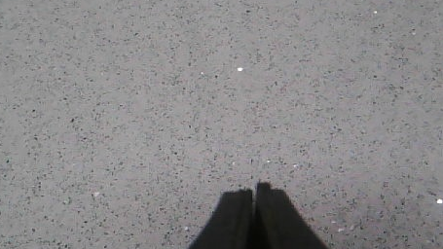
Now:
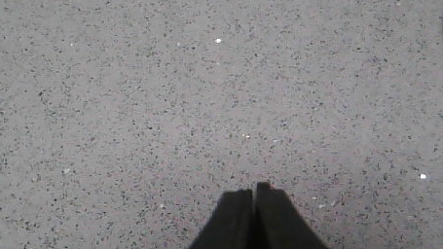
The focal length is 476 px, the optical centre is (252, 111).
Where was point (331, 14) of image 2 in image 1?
[348, 43]
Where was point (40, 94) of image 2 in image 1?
[72, 121]
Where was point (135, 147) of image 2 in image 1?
[161, 171]
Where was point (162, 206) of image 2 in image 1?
[186, 229]
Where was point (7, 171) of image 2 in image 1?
[40, 194]
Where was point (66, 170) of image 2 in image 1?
[96, 193]
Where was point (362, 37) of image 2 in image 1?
[378, 65]
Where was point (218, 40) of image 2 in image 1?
[240, 69]
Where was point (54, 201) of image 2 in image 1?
[84, 223]
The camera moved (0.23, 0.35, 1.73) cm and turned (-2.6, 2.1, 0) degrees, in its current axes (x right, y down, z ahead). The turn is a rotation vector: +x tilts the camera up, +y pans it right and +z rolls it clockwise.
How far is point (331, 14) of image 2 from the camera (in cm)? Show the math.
Match in image 1: (348, 43)
Lens distortion: small
Corrected for the turn = (348, 43) rotated by (2.6, -2.1, 0) degrees = (331, 21)
Shift in y = 21 − 14 = 7 px, too small to triangulate
Depth ≈ 42.9 cm
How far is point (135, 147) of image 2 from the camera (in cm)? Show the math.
Match in image 1: (161, 171)
Lens distortion: small
Corrected for the turn = (161, 171) rotated by (2.6, -2.1, 0) degrees = (143, 150)
Shift in x = 143 − 135 = 8 px, too small to triangulate
Depth ≈ 38.8 cm
